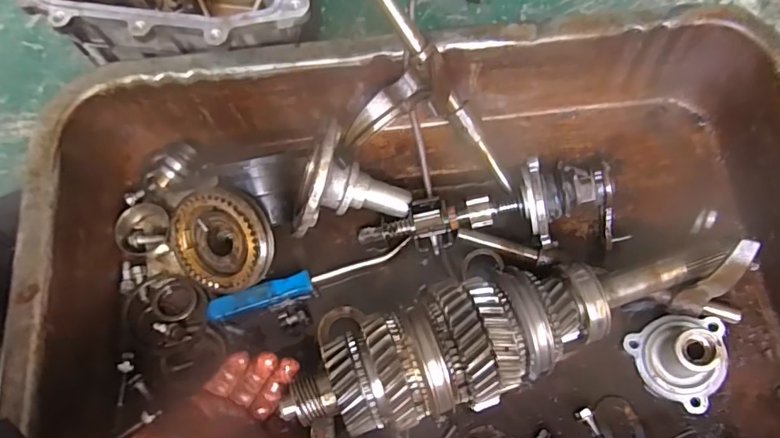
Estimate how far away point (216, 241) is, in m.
0.455
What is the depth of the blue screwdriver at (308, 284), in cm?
47.8
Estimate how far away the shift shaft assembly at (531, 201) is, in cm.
48.4
